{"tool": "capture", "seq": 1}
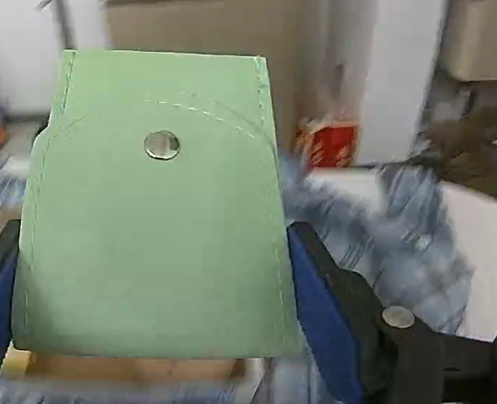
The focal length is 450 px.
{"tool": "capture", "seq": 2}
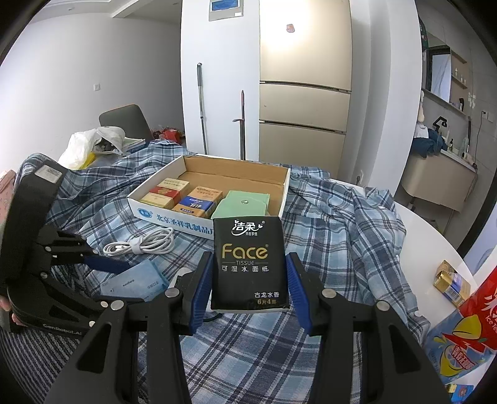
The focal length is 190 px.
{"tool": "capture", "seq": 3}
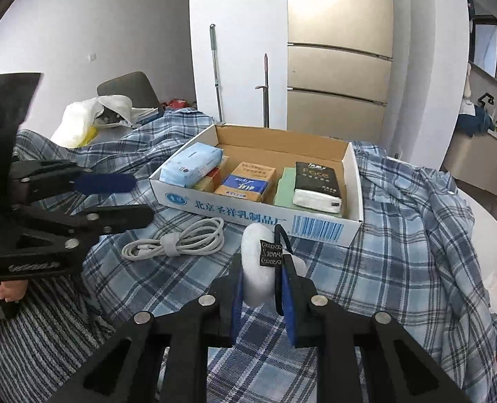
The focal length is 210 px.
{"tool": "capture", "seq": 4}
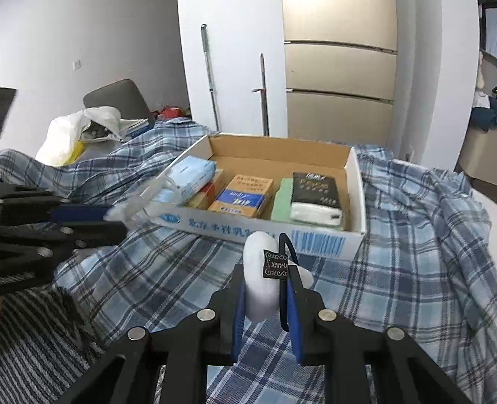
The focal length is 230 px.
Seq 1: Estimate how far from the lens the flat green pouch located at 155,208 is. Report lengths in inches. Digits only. 4.4
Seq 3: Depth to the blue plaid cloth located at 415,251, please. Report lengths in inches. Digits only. 7.1
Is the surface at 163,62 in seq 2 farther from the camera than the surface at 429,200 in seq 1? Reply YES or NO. YES
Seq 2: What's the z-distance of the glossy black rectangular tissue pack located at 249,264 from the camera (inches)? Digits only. 4.5
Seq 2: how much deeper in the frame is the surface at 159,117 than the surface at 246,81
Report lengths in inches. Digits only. 56.6
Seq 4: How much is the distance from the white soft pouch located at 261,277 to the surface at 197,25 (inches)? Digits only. 74.8
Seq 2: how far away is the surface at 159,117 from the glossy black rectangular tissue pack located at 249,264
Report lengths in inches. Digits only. 137.3
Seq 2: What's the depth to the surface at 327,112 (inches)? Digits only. 35.7
